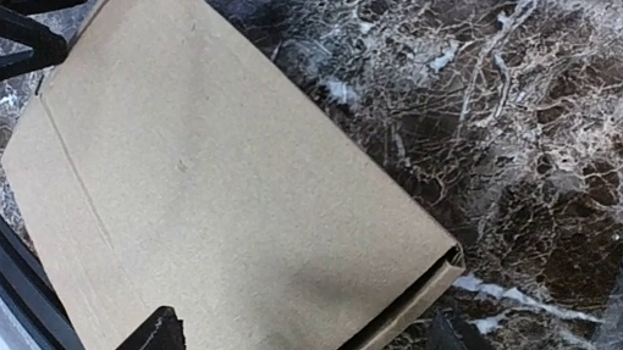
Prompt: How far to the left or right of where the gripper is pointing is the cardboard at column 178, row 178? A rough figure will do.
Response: left by 0.04 m

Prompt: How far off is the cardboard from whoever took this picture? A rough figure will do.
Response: ~0.14 m

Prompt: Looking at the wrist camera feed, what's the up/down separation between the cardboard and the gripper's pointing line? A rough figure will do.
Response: up by 0.01 m

